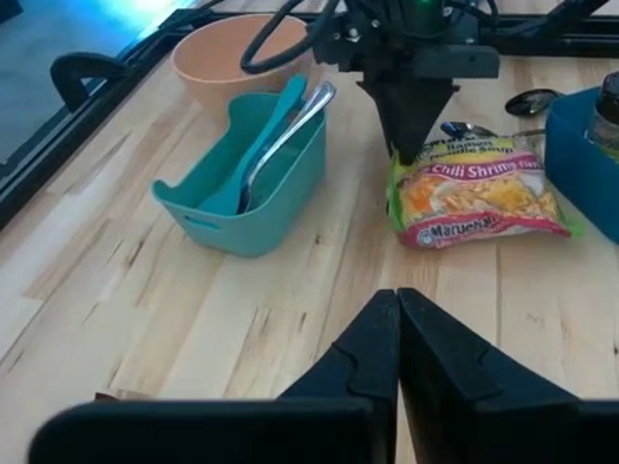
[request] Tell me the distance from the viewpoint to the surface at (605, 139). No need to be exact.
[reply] Around 31 cm.
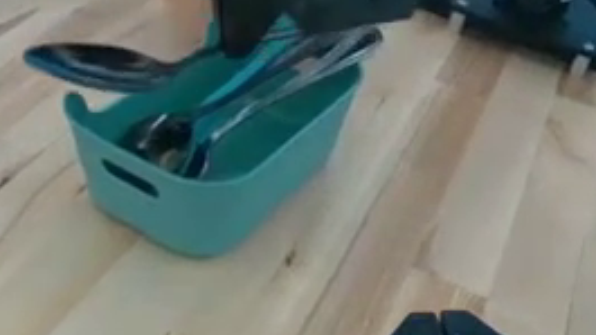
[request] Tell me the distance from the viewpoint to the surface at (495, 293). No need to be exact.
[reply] Around 38 cm.
